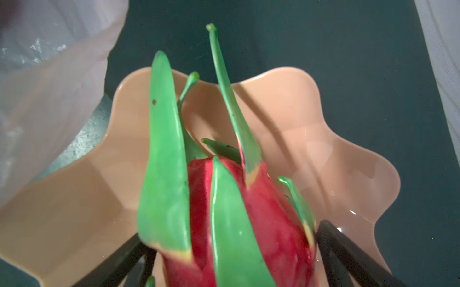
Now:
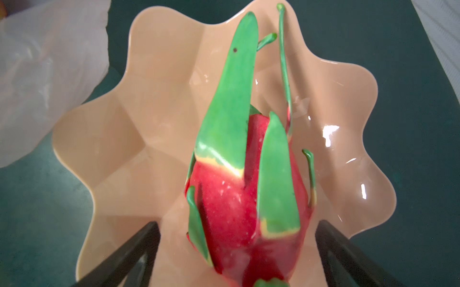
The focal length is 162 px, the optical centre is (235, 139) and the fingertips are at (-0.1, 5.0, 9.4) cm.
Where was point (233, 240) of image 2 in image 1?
out of view
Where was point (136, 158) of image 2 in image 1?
[111, 226]
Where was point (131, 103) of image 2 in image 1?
[110, 166]
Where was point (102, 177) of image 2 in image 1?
[62, 258]
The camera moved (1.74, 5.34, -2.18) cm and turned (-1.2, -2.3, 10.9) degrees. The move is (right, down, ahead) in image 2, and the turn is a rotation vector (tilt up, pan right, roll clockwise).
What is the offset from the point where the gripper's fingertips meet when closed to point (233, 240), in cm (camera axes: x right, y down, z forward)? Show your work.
Match in image 1: out of view, so can't triangulate
Depth by eye ≈ 8.1 cm
Right of the camera ≈ -0.1 cm
Down from the camera ≈ 4.8 cm
Offset = (right, down, depth) - fingertips = (-0.1, 4.8, 8.1) - (-0.1, 5.0, 9.4) = (0.0, -0.2, -1.3) cm
Between the fingers? yes
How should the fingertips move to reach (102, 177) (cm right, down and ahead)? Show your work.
Match in image 1: (62, 258)
Lens distortion: small
Corrected for the turn = (62, 258) rotated by (1.2, 2.3, -10.9) degrees = (101, 277)
Disparity in y = 277 - 177 = 100 px
Pixels from centre = 277 - 139 = 138 px
Depth = (focal length · move down - pixels from centre · move ahead) / disparity = (162 · 5.34 - 138 · (-2.18)) / 100 = (865.08 - (-300.84)) / 100 = 1165.92 / 100 = 11.7 cm
Right of the camera ≈ -9.7 cm
Down from the camera ≈ 2.6 cm
Offset = (right, down, depth) - fingertips = (-9.7, 2.6, 11.7) - (-0.1, 5.0, 9.4) = (-9.6, -2.4, 2.3) cm
Between the fingers? no
